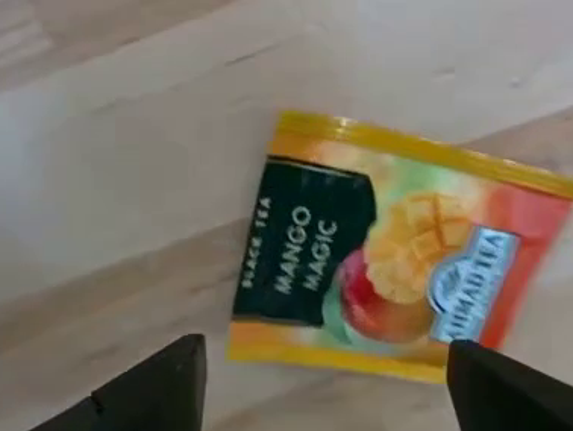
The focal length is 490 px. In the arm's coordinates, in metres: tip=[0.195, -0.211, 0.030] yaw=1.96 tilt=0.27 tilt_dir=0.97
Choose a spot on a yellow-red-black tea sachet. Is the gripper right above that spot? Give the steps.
Yellow-red-black tea sachet: pixel (397, 255)
Where the gripper would land: (313, 295)
Gap right in the picture ≈ 0.022 m
Gap up in the picture ≈ 0.012 m
Picture right, in the arm's axes = (cos(yaw), sin(yaw)) = (cos(1.96), sin(1.96)) = (-0.379, 0.925)
Picture up, in the arm's axes = (-sin(yaw), cos(yaw)) = (-0.925, -0.379)
Move = gap right * picture right + gap up * picture up = 0.022 * (-0.379, 0.925) + 0.012 * (-0.925, -0.379) = (-0.019, 0.016) m
New position = tip + move = (0.195, -0.211) + (-0.019, 0.016) = (0.176, -0.195) m
Distance to move = sqrt((-0.019)^2 + 0.016^2) = 0.025 m
Lined up (within 0.02 m)? 0.025 >= 0.02, so no
